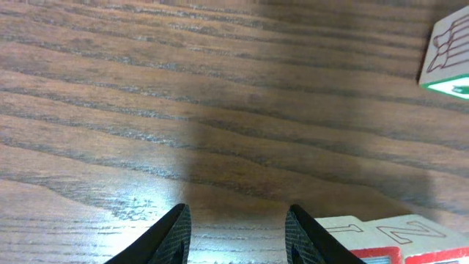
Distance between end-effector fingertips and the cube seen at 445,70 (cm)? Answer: 10.8 cm
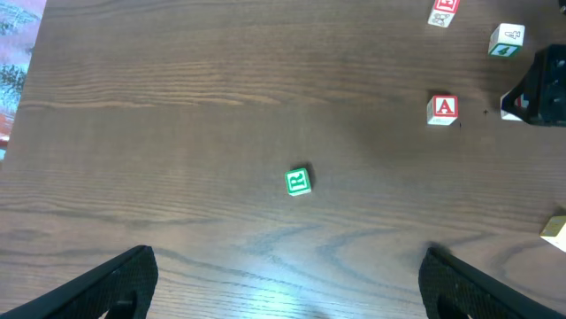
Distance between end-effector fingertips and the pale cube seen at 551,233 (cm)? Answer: 39.4 cm
